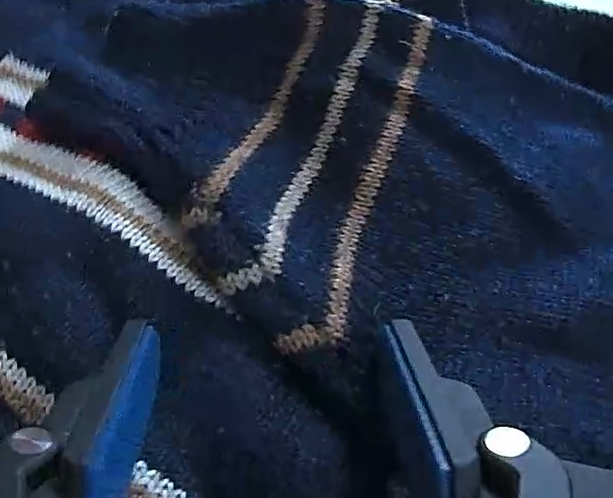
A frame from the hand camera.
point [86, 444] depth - 74 mm
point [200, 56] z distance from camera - 162 mm
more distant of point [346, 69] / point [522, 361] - Point [346, 69]
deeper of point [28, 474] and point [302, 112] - Point [302, 112]
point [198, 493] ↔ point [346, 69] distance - 123 mm
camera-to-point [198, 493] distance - 101 mm
